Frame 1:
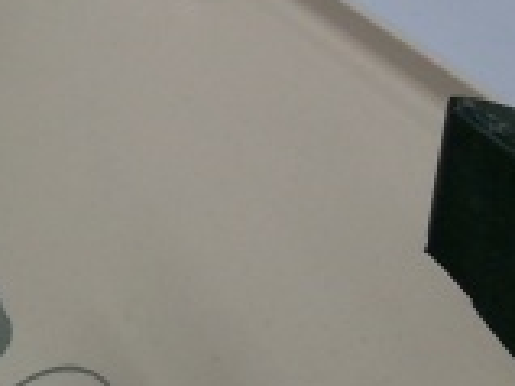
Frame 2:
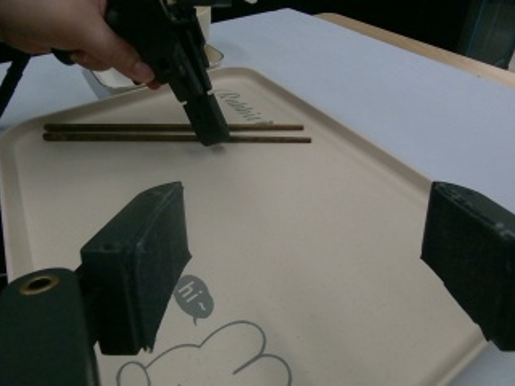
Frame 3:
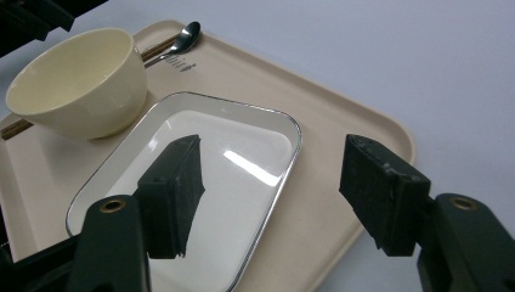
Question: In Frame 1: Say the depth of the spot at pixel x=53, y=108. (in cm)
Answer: 24.8 centimeters.

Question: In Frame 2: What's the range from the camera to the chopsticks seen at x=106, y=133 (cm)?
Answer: 34.4 centimeters.

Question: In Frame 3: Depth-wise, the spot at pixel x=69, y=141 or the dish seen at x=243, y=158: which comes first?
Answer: The dish seen at x=243, y=158.

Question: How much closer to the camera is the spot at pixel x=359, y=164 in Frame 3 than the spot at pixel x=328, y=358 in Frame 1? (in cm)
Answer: 10.4 centimeters.

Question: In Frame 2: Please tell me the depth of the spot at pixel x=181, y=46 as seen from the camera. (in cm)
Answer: 28.1 centimeters.

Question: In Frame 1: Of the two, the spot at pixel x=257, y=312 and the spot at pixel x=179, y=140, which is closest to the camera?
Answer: The spot at pixel x=257, y=312.

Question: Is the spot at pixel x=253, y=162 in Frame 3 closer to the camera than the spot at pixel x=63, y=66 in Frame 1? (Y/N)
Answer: Y.

